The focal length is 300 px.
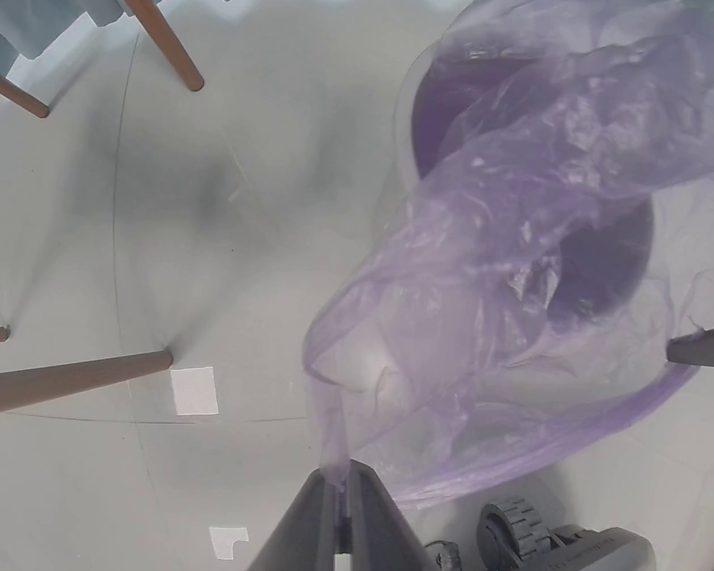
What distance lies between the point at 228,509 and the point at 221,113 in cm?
60.5

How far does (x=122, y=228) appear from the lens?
0.36m

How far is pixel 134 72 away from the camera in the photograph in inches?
14.51

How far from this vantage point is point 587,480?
1.391 feet

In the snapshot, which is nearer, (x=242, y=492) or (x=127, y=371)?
(x=127, y=371)

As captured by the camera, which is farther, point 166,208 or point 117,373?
point 166,208

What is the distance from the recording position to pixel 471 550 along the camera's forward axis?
392 mm

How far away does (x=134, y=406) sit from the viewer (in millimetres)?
347

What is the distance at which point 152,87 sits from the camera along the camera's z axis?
14.70 inches

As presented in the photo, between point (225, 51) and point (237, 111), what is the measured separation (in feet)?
0.44

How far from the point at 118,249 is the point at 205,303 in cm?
16.9

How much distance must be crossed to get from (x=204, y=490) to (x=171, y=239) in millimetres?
379

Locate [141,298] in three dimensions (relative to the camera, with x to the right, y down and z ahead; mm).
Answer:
(-309, 13, 362)

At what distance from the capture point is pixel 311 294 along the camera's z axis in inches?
15.22

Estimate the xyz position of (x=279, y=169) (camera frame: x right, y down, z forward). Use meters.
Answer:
(-0.106, -0.163, 0.393)

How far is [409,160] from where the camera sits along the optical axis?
160 millimetres

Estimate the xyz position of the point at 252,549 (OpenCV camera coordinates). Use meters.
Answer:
(-0.163, 0.423, 0.348)

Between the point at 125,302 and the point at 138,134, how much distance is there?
26.6cm

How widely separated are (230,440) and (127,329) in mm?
225

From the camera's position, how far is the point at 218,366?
366 mm

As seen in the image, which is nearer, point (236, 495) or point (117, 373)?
point (117, 373)
